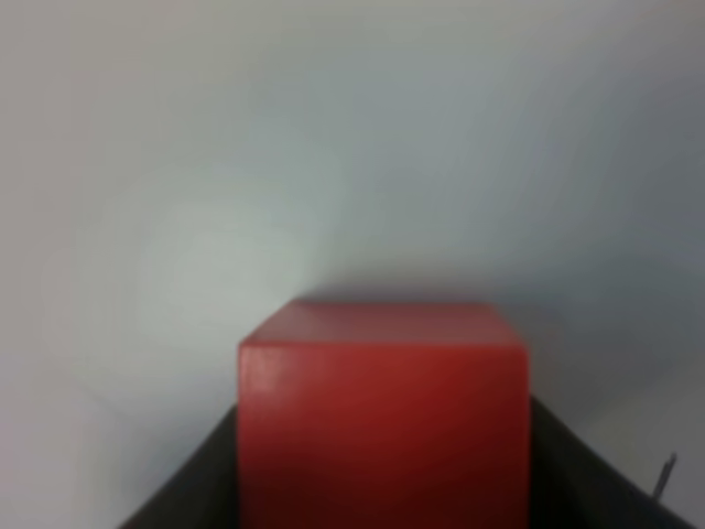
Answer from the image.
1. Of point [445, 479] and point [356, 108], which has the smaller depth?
point [445, 479]
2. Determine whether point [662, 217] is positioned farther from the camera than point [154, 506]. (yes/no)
yes
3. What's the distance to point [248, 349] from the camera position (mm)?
88 mm
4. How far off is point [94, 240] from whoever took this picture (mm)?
126 mm
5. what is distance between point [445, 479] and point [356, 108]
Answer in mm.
67 mm
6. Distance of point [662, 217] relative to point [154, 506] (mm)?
95 mm
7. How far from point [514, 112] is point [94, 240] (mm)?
80 mm
